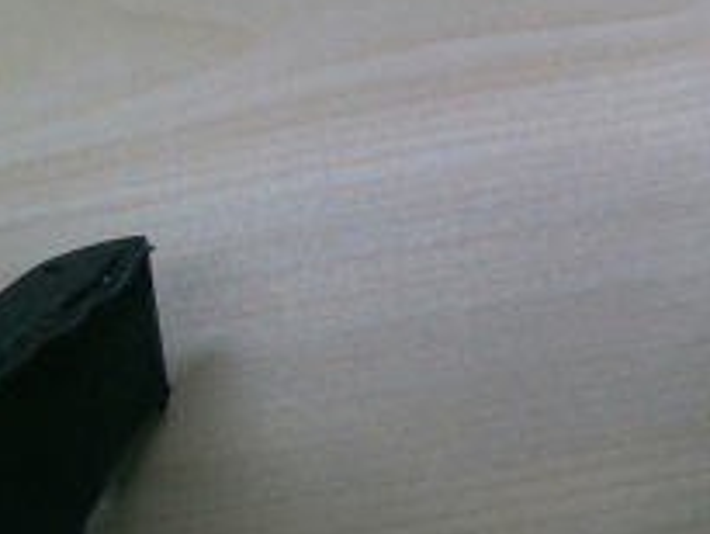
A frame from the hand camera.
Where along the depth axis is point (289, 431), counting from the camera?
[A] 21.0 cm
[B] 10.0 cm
B
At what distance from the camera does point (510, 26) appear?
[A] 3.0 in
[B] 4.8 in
B
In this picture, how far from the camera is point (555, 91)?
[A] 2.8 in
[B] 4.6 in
B
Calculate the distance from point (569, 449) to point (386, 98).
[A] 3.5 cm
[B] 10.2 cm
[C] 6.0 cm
C
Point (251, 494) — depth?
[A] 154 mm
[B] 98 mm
B
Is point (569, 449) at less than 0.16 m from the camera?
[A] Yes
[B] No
A
